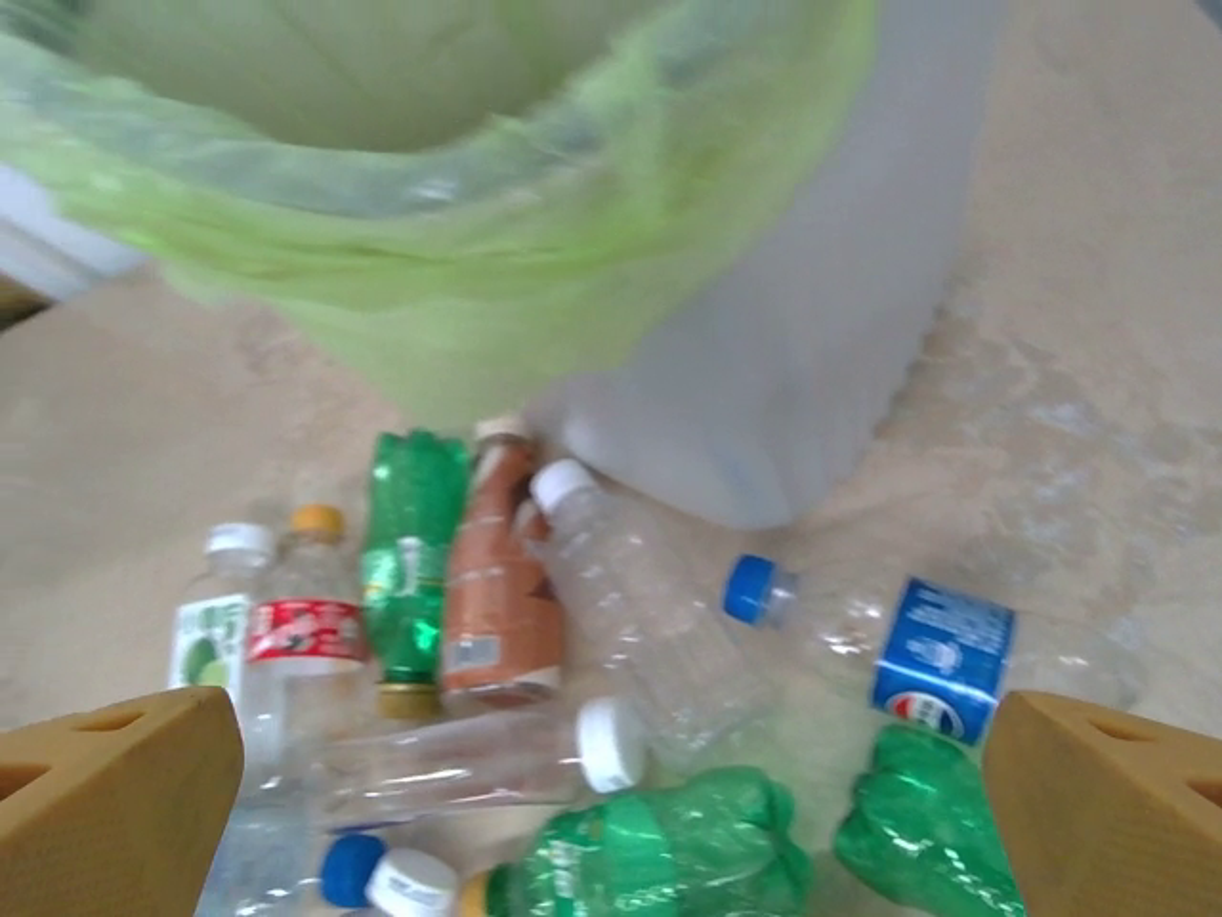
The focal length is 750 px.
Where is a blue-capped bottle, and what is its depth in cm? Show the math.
Pixel: (930, 654)
Endpoints: (915, 720), (945, 588)
Apparent span = √((945 - 915)² + (720 - 588)²) = 135 px
Physical span ≈ 5.3 cm
Depth = focal length · physical span / apparent span = 750 · 5.3 / 135 = 29.4 cm
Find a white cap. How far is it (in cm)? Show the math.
Pixel: (608, 726)
Endpoints: (602, 698), (620, 790)
Apparent span = √((620 - 602)² + (790 - 698)²) = 94 px
Physical span ≈ 3.9 cm
Depth = focal length · physical span / apparent span = 750 · 3.9 / 94 = 31.1 cm
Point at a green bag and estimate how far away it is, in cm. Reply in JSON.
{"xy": [308, 153], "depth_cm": 12.6}
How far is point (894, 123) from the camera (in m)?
0.184
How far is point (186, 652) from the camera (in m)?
0.443
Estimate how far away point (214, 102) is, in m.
0.255
